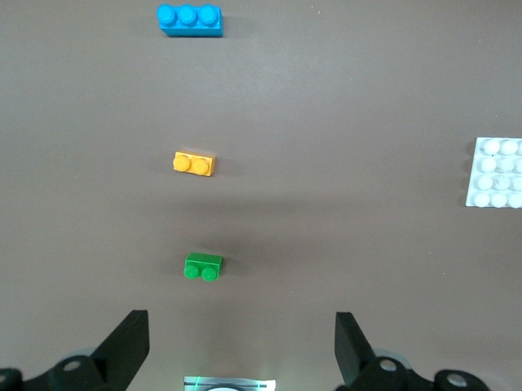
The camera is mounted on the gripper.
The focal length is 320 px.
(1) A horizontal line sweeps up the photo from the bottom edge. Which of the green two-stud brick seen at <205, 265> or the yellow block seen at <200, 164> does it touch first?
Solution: the green two-stud brick
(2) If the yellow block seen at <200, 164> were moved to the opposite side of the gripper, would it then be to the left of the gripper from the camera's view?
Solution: no
